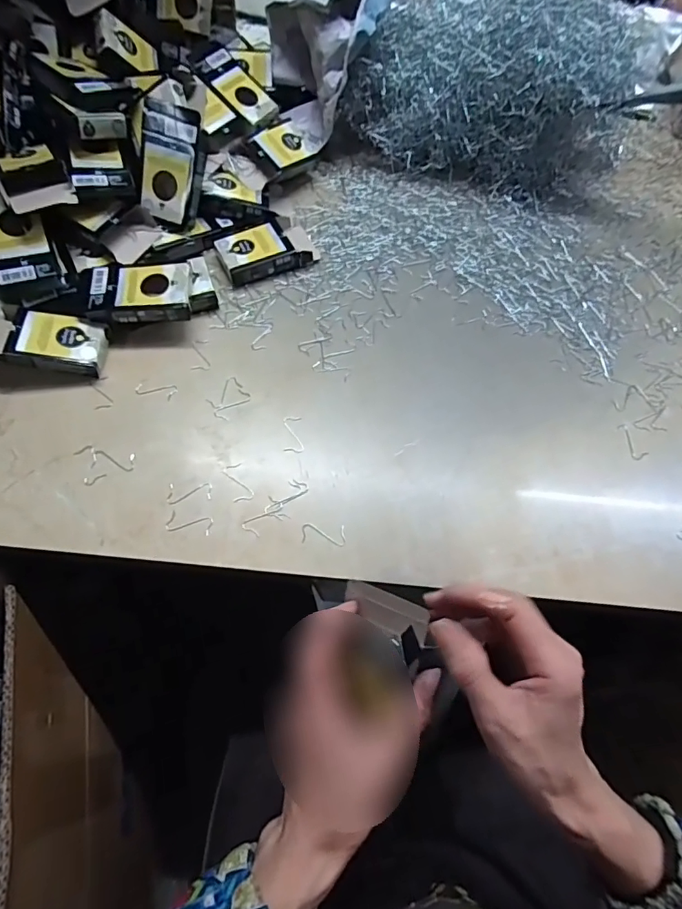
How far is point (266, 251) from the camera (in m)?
0.488
